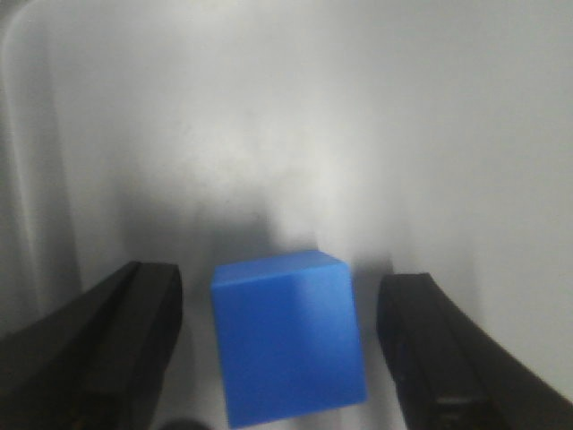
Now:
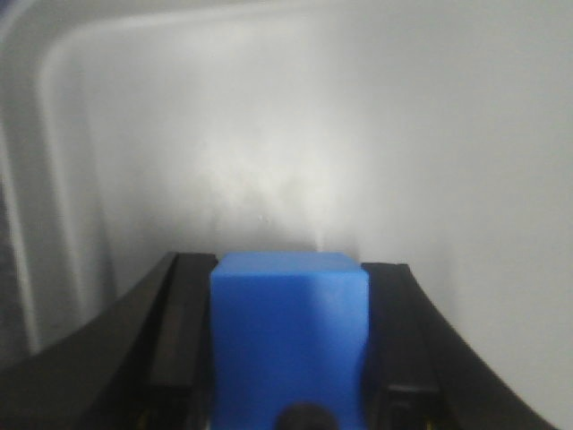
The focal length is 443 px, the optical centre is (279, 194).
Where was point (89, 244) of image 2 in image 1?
[50, 238]
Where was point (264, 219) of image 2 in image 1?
[255, 213]
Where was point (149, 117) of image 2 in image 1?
[123, 93]
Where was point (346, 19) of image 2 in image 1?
out of view
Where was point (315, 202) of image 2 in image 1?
[314, 194]
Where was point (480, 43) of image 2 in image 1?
[503, 19]
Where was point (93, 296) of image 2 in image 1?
[55, 300]
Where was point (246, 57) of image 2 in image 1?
[238, 27]
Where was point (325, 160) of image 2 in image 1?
[326, 147]
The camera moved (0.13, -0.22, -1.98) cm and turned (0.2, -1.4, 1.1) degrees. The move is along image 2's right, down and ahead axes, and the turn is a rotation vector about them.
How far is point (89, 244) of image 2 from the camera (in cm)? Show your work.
Match in image 1: (50, 238)
Lens distortion: small
With the camera's turn undone = (50, 238) rotated by (-0.2, 1.4, -1.1) degrees = (64, 243)
Shift in x = 64 - 89 = -25 px
Pixels from centre = 64 - 279 = -215 px
Depth = (focal length × move right - pixels from centre × move ahead) / shift = (443 × 0.13 - (-215) × (-1.98)) / (-25) = (57.59 - 425.7) / (-25) = -368.11 / (-25) = 14.7 cm
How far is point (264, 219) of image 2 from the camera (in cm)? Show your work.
Match in image 1: (255, 213)
Lens distortion: small
With the camera's turn undone = (255, 213) rotated by (-0.2, 1.4, -1.1) degrees = (266, 215)
Shift in y = 215 - 219 = -4 px, too small to triangulate
Depth by eye ≈ 15.6 cm
